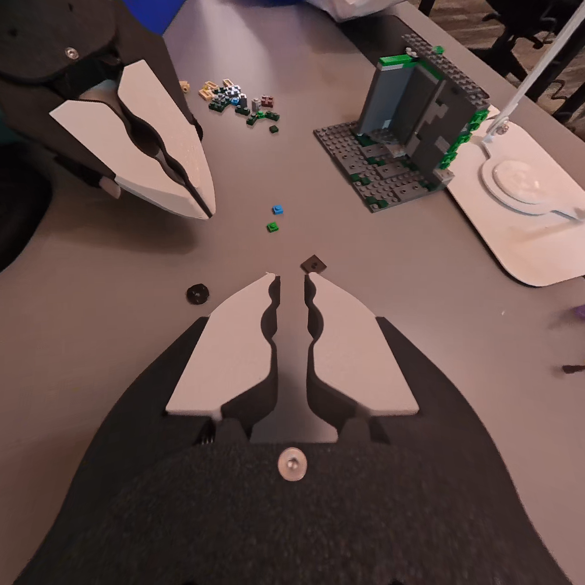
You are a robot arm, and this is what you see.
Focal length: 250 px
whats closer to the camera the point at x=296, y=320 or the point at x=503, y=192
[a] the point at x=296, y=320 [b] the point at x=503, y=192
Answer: a
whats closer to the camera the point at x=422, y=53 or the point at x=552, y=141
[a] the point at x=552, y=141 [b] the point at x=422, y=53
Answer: b
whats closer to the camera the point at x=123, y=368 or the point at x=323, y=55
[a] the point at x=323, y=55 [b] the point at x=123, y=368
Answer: b
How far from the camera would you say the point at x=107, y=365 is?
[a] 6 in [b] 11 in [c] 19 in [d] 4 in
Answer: a
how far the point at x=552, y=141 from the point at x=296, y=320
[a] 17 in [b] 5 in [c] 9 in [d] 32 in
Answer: a
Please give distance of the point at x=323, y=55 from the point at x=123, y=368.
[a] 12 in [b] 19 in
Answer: b
